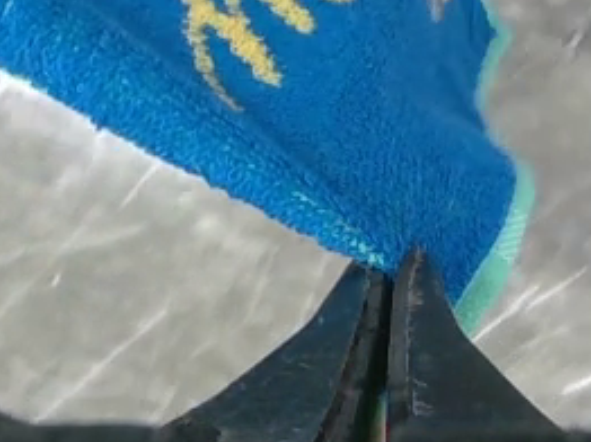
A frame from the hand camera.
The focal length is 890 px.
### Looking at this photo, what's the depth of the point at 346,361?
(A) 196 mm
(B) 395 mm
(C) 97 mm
C

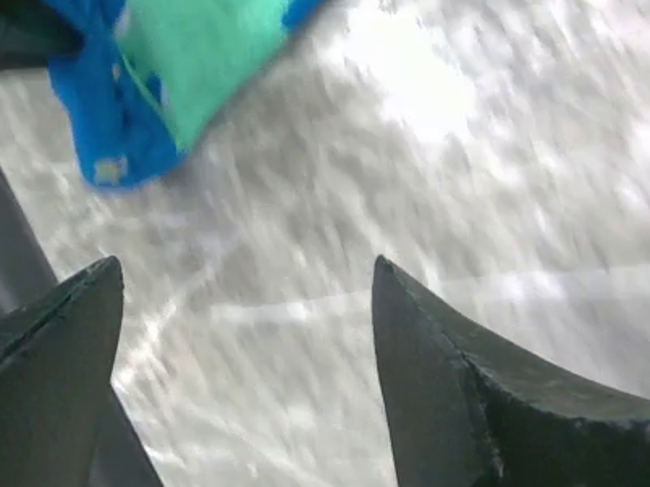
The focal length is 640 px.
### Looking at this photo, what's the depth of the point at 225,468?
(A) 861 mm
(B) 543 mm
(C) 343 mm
C

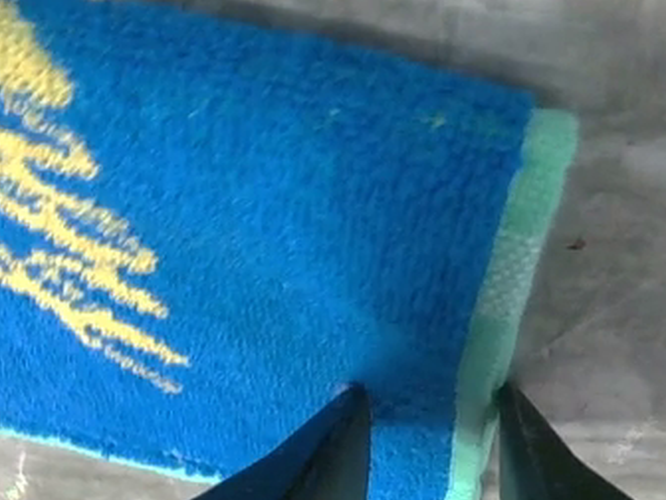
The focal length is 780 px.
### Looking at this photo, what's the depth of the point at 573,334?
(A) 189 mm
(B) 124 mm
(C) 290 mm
B

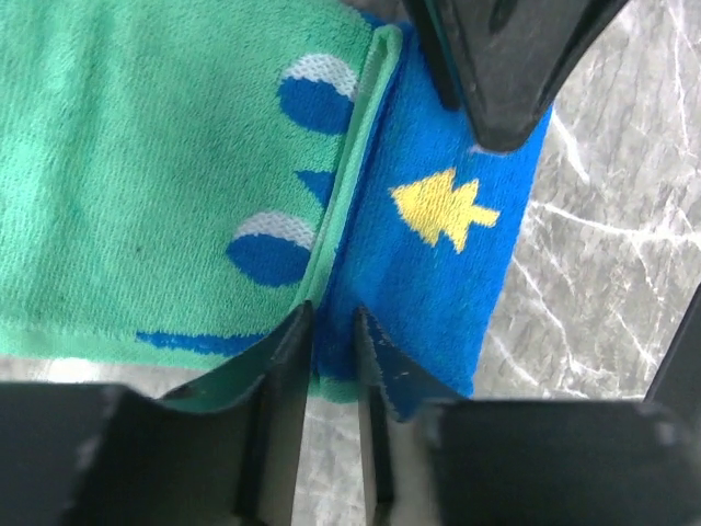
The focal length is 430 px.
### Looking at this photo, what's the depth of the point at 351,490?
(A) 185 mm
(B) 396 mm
A

